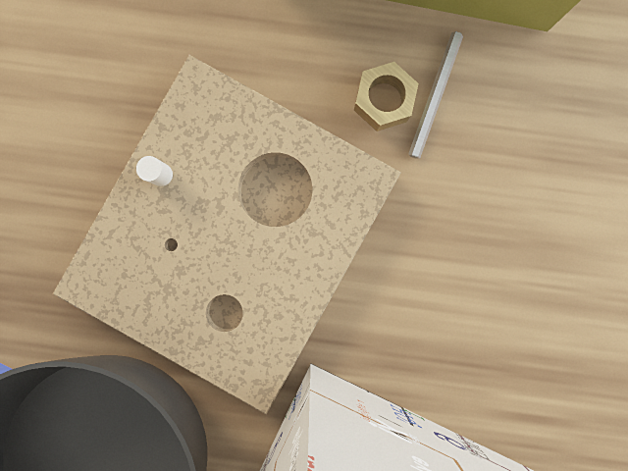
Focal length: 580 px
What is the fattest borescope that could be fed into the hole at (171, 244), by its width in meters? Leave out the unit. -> 0.006
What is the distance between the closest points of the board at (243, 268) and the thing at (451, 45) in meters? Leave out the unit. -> 0.012
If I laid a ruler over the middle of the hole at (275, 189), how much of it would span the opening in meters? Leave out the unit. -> 0.033
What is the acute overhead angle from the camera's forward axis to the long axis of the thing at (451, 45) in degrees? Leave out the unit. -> 20
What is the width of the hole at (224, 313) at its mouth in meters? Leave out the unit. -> 0.016
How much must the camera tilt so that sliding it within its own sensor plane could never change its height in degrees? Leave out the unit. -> 2
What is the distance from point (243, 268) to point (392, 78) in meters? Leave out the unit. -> 0.109
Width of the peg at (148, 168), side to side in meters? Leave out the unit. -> 0.010
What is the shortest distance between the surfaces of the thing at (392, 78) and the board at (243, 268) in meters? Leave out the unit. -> 0.015
